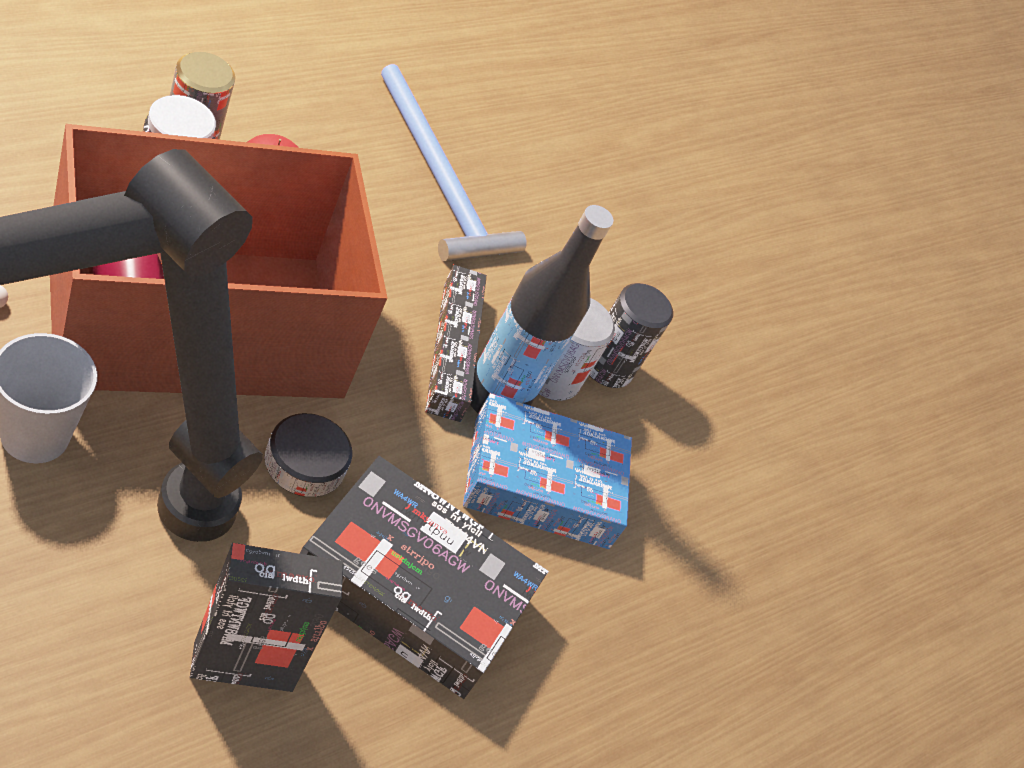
So how far away from us is the can at (632, 333) in this picture? In metres, please. Digits only.
1.60

So how far away from us is the cup at (42, 386) in this picture? In metres, please. Digits only.
1.37

So how far away from us is the box at (456, 344) in this picture? In metres, please. Digits only.
1.58

So how far away from us is the point at (463, 315) in this picture? In metres, please. Digits only.
1.61

